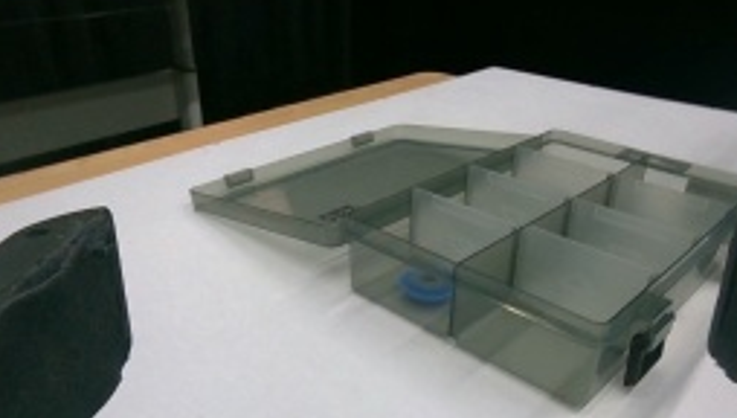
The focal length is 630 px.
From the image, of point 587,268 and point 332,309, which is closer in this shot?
point 587,268

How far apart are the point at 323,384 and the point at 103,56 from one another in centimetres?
205.9

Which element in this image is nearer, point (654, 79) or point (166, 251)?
point (166, 251)

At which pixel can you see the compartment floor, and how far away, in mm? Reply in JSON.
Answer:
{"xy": [387, 280], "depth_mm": 290}

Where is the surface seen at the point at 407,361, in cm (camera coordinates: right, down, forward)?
(1.6, 6.4, 25.8)

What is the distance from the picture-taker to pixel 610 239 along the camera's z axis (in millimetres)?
306

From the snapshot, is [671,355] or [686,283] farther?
[686,283]

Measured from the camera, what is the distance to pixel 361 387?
242 millimetres

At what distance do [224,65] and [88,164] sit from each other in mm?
2179

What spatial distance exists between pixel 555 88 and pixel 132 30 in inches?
67.73

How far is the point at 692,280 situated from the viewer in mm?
294

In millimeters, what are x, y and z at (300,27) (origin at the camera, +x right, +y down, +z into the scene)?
(-292, -774, 2771)

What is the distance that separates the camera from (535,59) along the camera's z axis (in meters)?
1.225

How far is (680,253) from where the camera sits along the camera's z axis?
11.25 inches

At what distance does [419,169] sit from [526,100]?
253 millimetres

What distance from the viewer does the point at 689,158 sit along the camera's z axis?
499mm

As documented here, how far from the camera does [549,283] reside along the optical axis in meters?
0.280

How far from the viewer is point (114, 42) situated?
204.5 centimetres
